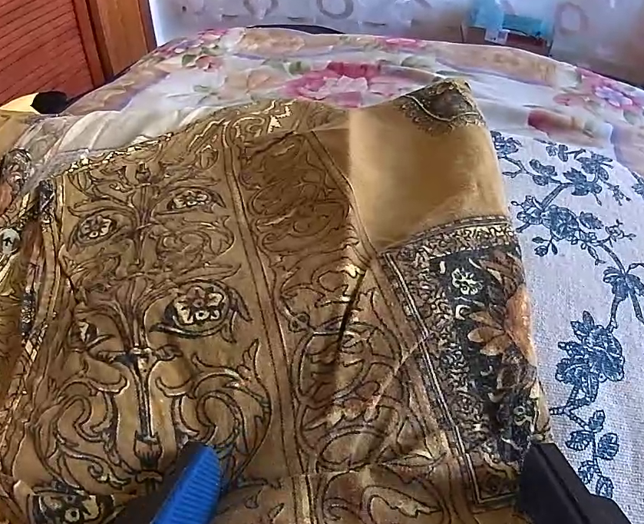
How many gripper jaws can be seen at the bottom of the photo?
Two gripper jaws can be seen.
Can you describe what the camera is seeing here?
A shiny golden-brown cloth with dark scrolling patterns is spread out in front of the gripper. Other flowered fabrics lie under and around it, some with pink blooms and one with blue ones. A reddish-brown wooden piece of furniture and a pale patterned wall are in the background.
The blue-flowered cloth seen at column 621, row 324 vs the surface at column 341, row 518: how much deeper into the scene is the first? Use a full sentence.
The difference in camera distance, the blue-flowered cloth seen at column 621, row 324 minus the surface at column 341, row 518, is 3.9 cm.
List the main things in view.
There are a golden-brown patterned cloth, a white cloth with blue flowers, a pale fabric with pink flowers, reddish-brown wooden furniture, a light blue item at the back, and the gripper's jaws.
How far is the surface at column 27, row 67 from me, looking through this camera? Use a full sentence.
In this image, the depth of the surface at column 27, row 67 is roughly 88.2 cm.
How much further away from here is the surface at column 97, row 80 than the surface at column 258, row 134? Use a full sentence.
With the surface at column 258, row 134 set to zero depth, the surface at column 97, row 80 sits at 90.0 cm.
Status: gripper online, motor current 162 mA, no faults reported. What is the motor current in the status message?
162 mA
